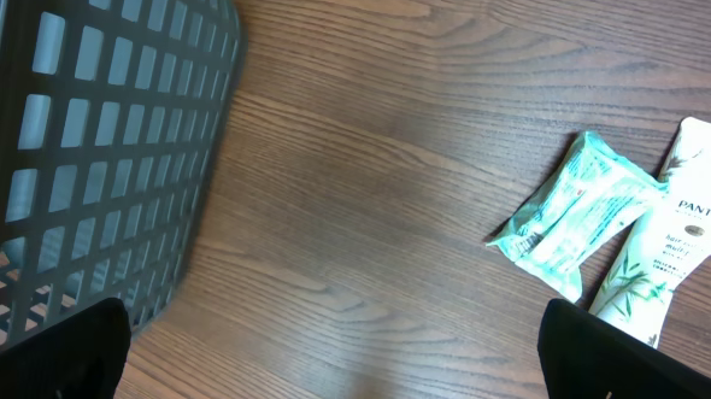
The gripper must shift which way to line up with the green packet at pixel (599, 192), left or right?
Right
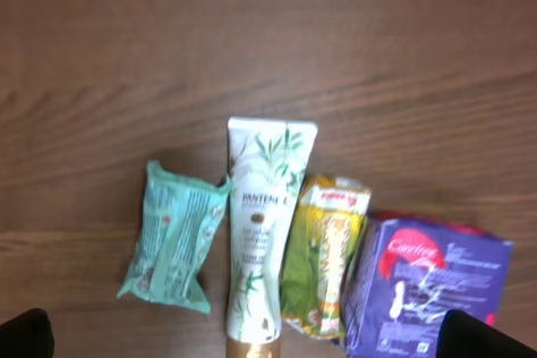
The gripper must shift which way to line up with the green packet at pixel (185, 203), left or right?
Left
